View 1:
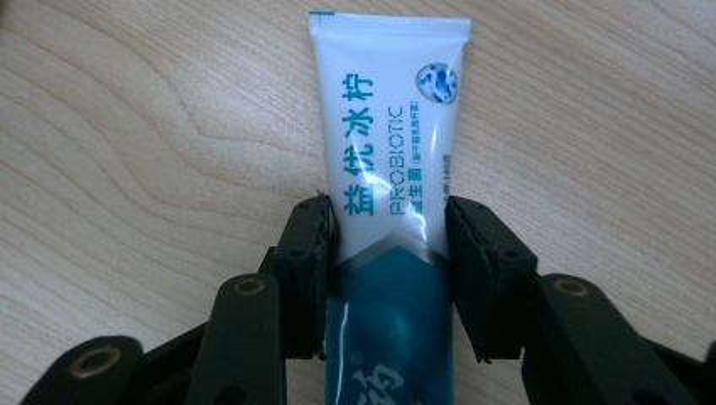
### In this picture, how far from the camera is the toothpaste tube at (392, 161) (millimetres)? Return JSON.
{"estimate_mm": 86}

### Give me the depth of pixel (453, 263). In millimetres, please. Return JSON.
{"estimate_mm": 87}

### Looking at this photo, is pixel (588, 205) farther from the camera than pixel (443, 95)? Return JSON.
{"estimate": true}

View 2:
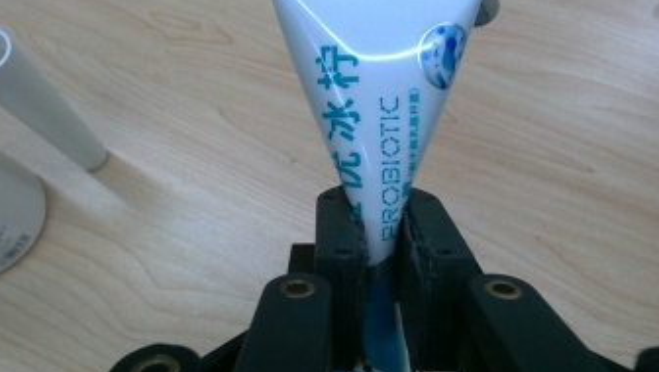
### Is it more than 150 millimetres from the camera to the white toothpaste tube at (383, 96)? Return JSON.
{"estimate": false}

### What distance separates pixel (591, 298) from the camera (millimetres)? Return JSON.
{"estimate_mm": 236}

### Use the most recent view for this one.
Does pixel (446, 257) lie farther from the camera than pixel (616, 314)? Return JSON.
{"estimate": false}

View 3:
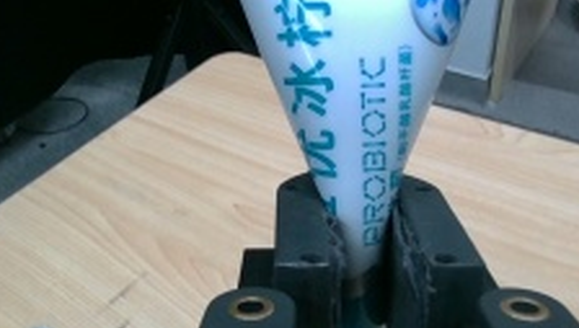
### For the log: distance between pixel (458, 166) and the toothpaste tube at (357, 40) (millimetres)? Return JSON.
{"estimate_mm": 361}

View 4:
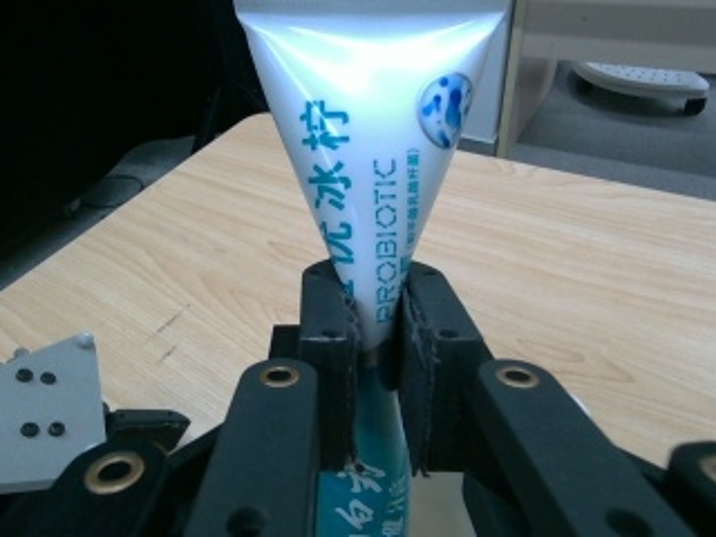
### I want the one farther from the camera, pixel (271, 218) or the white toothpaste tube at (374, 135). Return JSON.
{"estimate": "pixel (271, 218)"}

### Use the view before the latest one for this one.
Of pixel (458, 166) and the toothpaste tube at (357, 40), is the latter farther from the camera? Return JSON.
{"estimate": false}

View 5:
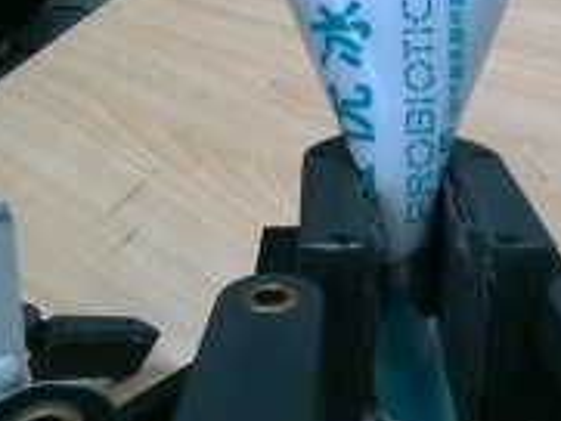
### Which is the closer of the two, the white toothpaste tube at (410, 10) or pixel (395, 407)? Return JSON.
{"estimate": "white toothpaste tube at (410, 10)"}

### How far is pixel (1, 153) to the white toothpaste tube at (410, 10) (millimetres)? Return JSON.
{"estimate_mm": 344}

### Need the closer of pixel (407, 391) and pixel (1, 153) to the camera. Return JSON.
{"estimate": "pixel (407, 391)"}

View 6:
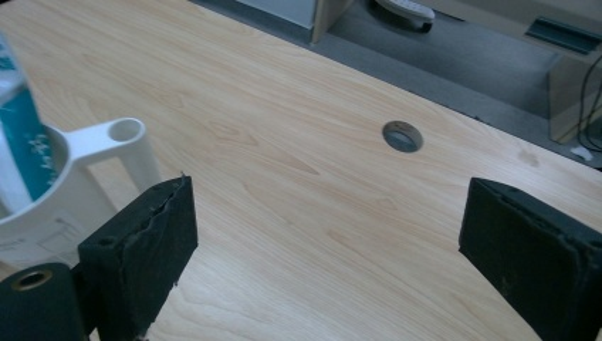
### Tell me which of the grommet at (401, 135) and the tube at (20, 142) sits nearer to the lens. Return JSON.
{"estimate": "tube"}

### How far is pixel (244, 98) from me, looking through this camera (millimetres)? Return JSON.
{"estimate_mm": 363}

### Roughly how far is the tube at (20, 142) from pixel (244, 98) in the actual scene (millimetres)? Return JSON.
{"estimate_mm": 219}

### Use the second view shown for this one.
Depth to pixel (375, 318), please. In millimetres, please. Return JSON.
{"estimate_mm": 94}

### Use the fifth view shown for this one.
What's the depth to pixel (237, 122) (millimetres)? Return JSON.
{"estimate_mm": 349}

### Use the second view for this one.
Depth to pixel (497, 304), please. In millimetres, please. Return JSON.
{"estimate_mm": 66}

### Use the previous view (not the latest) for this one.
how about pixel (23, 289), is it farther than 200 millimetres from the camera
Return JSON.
{"estimate": true}

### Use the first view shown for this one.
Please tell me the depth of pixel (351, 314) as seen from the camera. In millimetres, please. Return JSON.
{"estimate_mm": 81}

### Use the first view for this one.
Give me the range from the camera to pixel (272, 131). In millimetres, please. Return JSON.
{"estimate_mm": 114}

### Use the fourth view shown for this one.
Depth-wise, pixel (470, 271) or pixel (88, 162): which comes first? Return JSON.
{"estimate": "pixel (470, 271)"}

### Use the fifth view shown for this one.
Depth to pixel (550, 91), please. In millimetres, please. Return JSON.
{"estimate_mm": 316}

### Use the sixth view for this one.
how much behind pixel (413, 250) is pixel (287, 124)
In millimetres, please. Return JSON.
{"estimate_mm": 71}

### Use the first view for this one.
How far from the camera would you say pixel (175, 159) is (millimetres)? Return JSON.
{"estimate_mm": 113}

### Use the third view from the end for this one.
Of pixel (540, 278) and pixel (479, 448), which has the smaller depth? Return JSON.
{"estimate": "pixel (479, 448)"}

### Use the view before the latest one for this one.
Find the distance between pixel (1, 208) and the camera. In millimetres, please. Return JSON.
{"estimate_mm": 172}

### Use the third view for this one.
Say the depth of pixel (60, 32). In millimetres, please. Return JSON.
{"estimate_mm": 1552}

